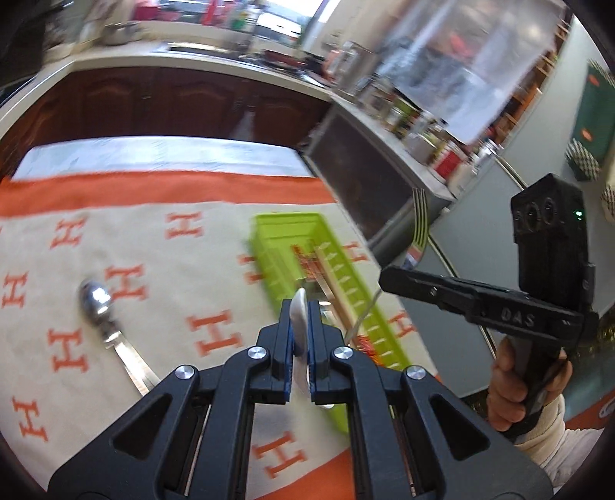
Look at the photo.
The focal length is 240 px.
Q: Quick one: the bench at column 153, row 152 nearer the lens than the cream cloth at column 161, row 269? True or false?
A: False
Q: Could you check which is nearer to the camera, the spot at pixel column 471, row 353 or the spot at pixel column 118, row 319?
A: spot at pixel column 118, row 319
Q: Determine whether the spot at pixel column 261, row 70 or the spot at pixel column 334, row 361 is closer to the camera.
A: spot at pixel column 334, row 361
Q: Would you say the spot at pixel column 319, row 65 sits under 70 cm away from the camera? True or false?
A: False
